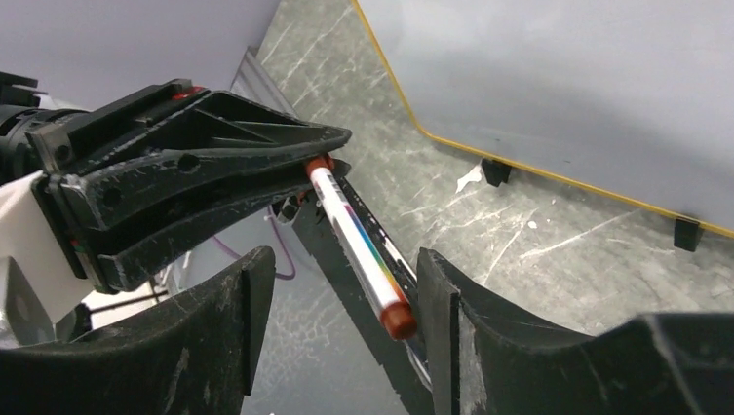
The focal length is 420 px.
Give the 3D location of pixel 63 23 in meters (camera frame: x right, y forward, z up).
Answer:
(-0.450, 0.609, 0.272)

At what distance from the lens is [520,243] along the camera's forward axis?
0.404 m

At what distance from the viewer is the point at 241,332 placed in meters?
0.103

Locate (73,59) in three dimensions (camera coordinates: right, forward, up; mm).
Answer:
(-462, 647, 232)

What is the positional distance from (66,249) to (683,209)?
361mm

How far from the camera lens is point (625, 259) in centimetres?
34.2

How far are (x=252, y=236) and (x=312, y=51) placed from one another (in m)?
0.326

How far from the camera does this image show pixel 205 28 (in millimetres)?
719

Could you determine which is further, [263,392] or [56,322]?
[263,392]

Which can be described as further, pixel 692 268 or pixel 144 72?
pixel 144 72

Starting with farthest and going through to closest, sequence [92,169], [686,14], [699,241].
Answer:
[699,241] > [686,14] > [92,169]

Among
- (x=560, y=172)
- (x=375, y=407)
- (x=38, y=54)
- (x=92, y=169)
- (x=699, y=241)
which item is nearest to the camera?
(x=92, y=169)

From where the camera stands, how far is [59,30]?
613 mm

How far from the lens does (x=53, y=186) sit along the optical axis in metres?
0.155

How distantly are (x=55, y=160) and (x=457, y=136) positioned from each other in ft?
1.100

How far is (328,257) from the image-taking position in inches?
23.24

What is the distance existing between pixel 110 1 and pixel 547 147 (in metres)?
0.659

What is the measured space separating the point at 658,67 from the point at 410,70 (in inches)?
7.78

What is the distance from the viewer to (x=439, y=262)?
11.9cm

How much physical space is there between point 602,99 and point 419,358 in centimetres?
33.0

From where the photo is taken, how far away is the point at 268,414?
67.9cm

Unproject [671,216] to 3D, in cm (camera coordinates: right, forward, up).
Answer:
(21.6, 30.1, -0.7)
